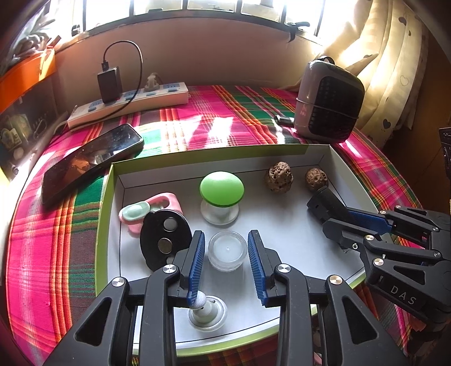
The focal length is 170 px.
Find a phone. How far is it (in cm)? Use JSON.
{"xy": [83, 164], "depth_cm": 15.9}
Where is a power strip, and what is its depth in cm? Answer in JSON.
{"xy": [169, 94], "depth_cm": 26.7}
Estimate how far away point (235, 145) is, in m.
0.22
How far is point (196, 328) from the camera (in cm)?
8.1
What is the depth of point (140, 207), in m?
0.12
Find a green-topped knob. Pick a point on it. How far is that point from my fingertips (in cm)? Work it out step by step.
Where the fingertips would meet: pixel (225, 236), depth ≈ 13.1 cm
Green-topped knob: pixel (221, 188), depth ≈ 12.8 cm
Forward = object depth - fingertip depth = 12.8 - 13.1 = -0.3 cm
Right of the fingertips ≈ -0.2 cm
Down from the fingertips ≈ -3.7 cm
Straight-line distance = √(forward² + right² + down²) = √((-0.3)² + (-0.2)² + (-3.7)²) = 3.7 cm
